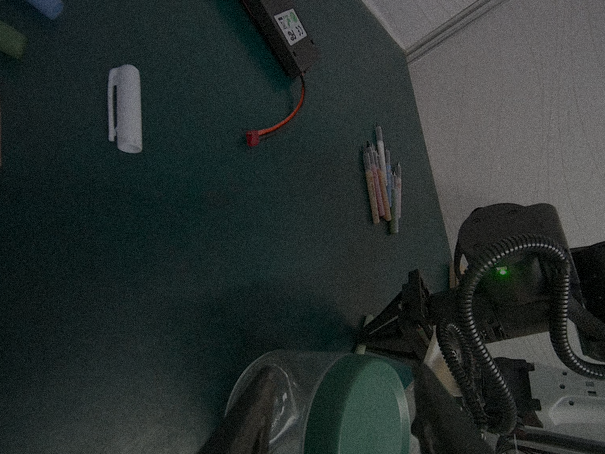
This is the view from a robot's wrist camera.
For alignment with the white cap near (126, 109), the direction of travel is left.
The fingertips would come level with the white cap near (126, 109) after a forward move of 0.134 m.
